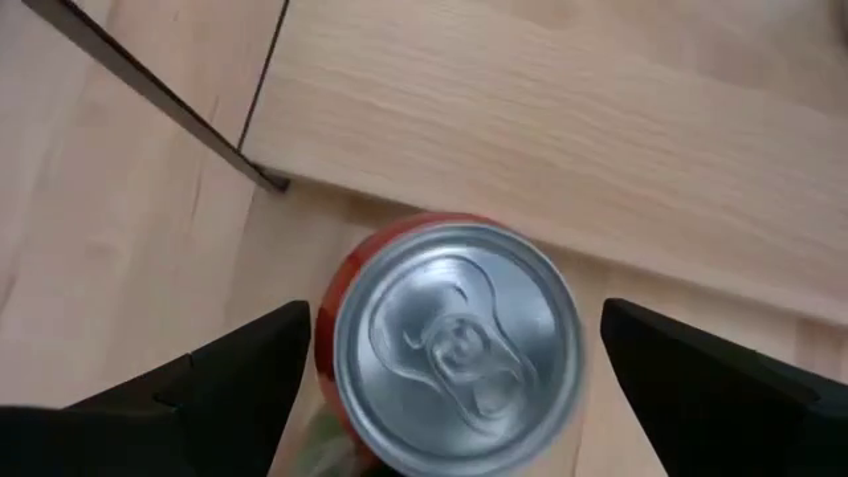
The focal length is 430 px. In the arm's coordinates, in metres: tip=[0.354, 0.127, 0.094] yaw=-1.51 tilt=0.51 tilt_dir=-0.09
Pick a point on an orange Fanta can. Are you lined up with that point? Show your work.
Orange Fanta can: at (456, 346)
Spot straight below the gripper: (462, 314)
Offset right in the picture ≈ -0.003 m
Offset up in the picture ≈ -0.007 m
Picture right, in the arm's axes = (cos(yaw), sin(yaw)) = (cos(-1.51), sin(-1.51)) = (0.061, -0.998)
Picture up, in the arm's axes = (-sin(yaw), cos(yaw)) = (0.998, 0.061)
Move = offset right × picture right + offset up × picture up = -0.003 × (0.061, -0.998) + (-0.007) × (0.998, 0.061) = (-0.007, 0.003) m
New position = tip + move = (0.354, 0.127) + (-0.007, 0.003) = (0.347, 0.130) m
Length of the move = √((-0.007)² + 0.003²) = 0.008 m
Lined up (within 0.02 m)? 0.008 < 0.02, so yes
